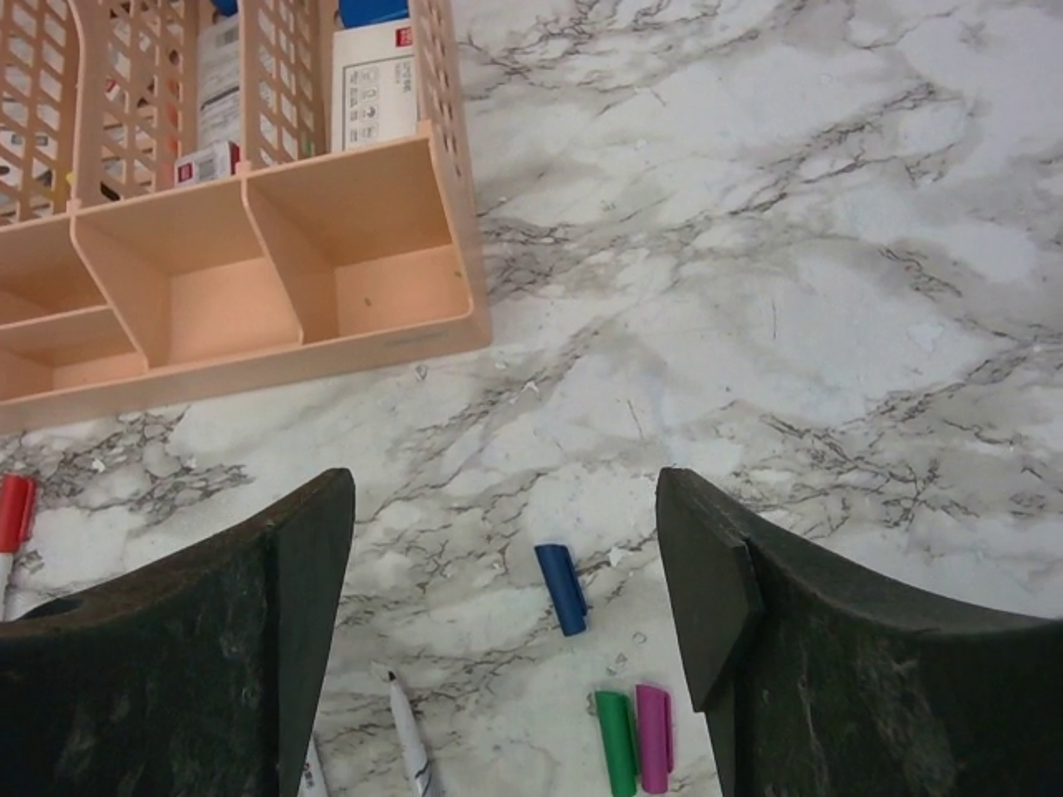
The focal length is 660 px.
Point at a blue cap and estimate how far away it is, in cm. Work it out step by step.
Pixel: (555, 560)
Edges: (549, 543), (579, 631)
Size in the image = √((579 - 549)² + (631 - 543)²) = 93 px
Real size ≈ 4.0 cm
Distance from the camera = focal length × real size / size in the image = 660 × 4.0 / 93 = 28.4 cm
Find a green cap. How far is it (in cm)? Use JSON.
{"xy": [615, 704], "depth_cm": 27.6}
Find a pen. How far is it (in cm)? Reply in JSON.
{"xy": [416, 756], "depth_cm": 28.3}
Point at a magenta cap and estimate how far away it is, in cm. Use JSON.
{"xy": [655, 701], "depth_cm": 27.5}
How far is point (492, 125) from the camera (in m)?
0.37
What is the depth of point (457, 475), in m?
0.32
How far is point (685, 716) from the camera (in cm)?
28.0
